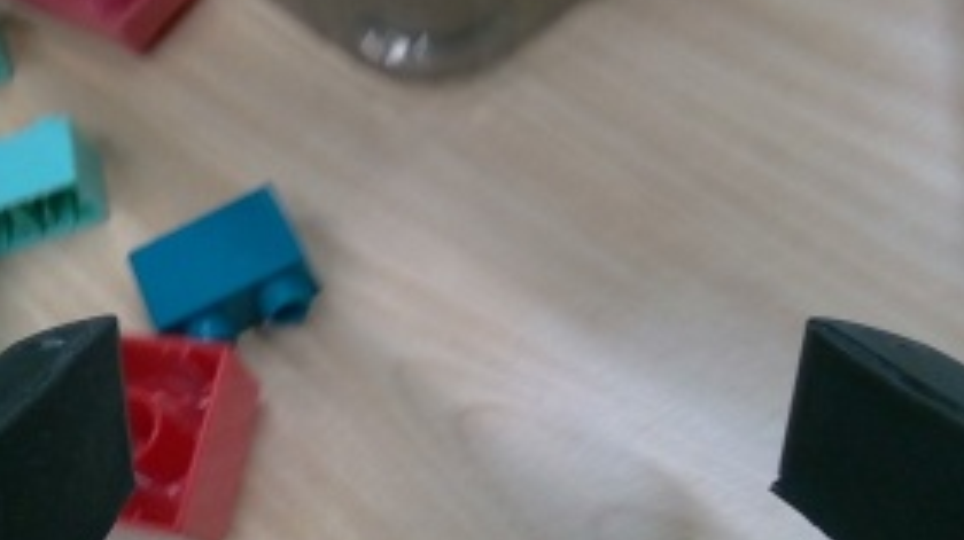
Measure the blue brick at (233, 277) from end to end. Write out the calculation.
True size ≈ 2.9 cm
Edge pixels: (154, 316), (296, 247)
Apparent size = √((296 - 154)² + (316 - 247)²) = 158 px
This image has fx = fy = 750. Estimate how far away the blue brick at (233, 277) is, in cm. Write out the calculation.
Depth = focal length × true size / apparent size = 750 × 2.9 / 158 = 13.8 cm
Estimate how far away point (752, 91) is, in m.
0.160
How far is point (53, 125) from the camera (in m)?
0.164
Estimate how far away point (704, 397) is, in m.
0.133
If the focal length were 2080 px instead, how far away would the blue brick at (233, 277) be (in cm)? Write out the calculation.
Depth = focal length × true size / apparent size = 2080 × 2.9 / 158 = 38.2 cm
